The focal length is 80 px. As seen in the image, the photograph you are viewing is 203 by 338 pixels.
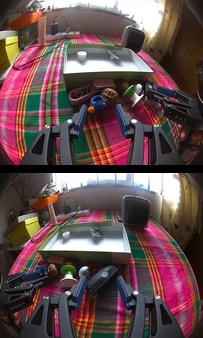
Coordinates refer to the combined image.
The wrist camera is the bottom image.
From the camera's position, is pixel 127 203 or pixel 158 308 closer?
pixel 158 308

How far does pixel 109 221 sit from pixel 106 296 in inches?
12.04

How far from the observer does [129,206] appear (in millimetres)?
229

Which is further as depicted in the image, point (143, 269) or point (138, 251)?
point (138, 251)

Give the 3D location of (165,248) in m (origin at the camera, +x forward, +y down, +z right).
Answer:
(0.194, -0.032, 0.217)

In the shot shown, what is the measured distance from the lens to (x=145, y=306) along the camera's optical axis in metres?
0.061

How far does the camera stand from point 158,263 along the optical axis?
16.1 cm

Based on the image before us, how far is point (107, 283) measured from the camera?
124 millimetres

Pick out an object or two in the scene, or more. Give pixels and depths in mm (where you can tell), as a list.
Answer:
- grey heater (135,212): 236 mm
- walnut (52,270): 143 mm
- shallow green-sided box (76,255): 160 mm
- white round cap (66,234): 236 mm
- yellow box (24,230)
- black remote (101,279): 123 mm

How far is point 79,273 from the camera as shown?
0.138 metres

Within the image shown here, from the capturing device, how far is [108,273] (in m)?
0.131

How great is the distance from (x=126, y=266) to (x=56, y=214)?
723mm

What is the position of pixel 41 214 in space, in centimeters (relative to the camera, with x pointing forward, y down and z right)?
(41.6, -35.8, -48.5)

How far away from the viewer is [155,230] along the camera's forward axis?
0.924 feet

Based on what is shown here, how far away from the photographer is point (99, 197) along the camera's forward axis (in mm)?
475

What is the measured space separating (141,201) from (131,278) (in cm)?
26.8

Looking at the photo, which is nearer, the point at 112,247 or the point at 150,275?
the point at 150,275

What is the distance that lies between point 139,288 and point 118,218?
35.9 centimetres
